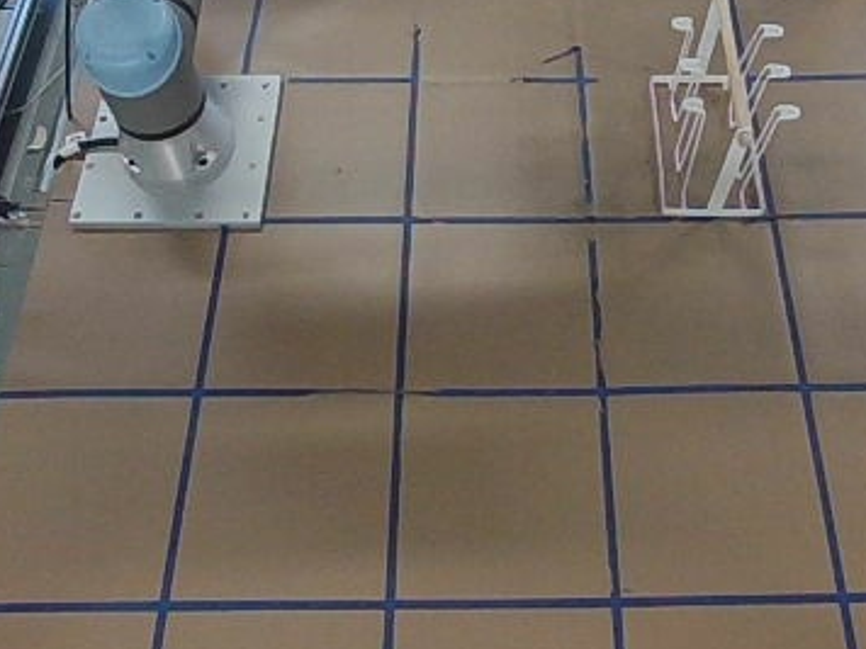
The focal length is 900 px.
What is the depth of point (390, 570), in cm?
96.1
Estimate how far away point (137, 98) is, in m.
1.059
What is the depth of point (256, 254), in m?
1.157
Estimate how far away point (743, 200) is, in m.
1.183
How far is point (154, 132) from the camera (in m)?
1.114
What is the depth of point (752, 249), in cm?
115.4
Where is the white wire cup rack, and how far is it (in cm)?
(711, 142), 123.0 cm
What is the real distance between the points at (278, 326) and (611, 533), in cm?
46.8
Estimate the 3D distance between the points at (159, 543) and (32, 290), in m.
0.380
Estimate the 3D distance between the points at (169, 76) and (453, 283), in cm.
42.0
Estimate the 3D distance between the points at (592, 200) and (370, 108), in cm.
34.5
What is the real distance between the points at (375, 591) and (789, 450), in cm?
48.7
